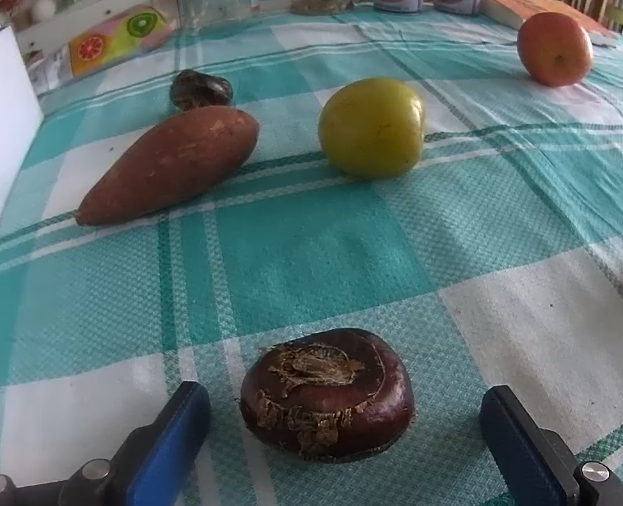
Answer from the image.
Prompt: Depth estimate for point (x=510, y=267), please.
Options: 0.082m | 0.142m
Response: 0.142m

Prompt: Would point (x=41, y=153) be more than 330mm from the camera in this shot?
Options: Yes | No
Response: No

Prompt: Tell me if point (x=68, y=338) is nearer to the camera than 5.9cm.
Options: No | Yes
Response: No

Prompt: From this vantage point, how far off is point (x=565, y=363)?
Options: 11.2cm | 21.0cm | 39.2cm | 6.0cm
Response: 11.2cm

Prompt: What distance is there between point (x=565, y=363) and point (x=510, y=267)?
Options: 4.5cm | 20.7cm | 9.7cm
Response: 4.5cm

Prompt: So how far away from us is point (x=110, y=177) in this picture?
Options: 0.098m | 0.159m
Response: 0.159m

